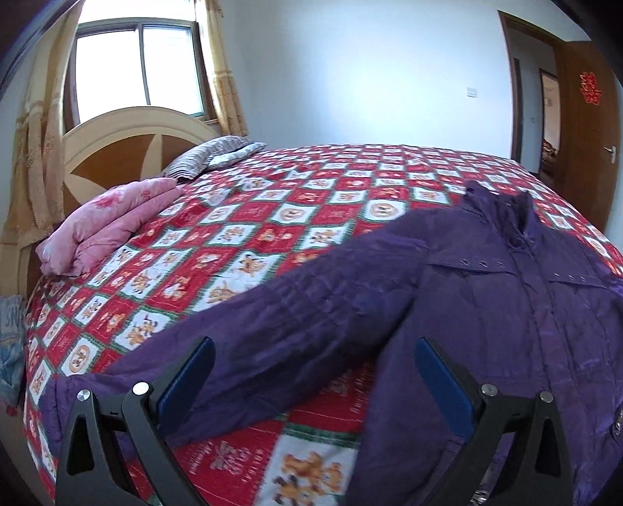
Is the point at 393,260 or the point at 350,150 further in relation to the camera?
the point at 350,150

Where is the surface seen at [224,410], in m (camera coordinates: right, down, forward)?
(-0.071, 0.114, 0.159)

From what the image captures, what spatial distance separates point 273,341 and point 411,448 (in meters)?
0.136

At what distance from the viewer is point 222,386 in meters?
0.161

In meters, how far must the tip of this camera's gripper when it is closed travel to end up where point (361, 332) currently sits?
0.074

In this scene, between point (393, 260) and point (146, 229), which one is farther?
point (146, 229)

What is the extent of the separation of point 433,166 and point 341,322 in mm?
769

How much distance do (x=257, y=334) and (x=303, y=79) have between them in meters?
2.302

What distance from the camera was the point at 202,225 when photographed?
1.689 ft

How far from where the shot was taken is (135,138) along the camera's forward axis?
891mm

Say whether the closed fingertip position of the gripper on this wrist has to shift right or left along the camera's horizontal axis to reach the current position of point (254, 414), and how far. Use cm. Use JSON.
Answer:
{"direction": "left", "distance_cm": 4.8}

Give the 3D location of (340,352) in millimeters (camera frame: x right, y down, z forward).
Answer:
(22, 68, 184)

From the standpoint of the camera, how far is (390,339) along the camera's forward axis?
186 millimetres

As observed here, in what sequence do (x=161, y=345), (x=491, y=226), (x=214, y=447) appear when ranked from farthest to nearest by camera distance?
(x=491, y=226) → (x=161, y=345) → (x=214, y=447)

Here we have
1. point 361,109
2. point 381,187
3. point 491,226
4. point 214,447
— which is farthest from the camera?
point 361,109

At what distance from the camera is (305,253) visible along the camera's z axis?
0.357 m

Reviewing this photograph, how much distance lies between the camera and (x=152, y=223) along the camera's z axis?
0.609 meters

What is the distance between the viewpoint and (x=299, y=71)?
1628mm

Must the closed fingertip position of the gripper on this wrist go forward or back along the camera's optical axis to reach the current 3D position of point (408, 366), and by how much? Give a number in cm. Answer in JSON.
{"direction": "forward", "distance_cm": 2.8}

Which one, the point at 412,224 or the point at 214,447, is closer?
the point at 214,447

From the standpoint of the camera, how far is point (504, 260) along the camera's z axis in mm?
250

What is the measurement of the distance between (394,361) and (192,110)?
2.090 m

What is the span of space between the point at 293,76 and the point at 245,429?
242.1 centimetres

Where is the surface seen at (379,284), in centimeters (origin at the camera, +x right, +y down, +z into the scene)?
(6.3, 1.6, 22.4)

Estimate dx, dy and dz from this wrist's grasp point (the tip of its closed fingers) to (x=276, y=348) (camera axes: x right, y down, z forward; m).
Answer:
(-0.030, 0.031, 0.055)

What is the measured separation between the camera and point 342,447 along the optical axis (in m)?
0.143

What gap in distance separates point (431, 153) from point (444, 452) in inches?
45.56
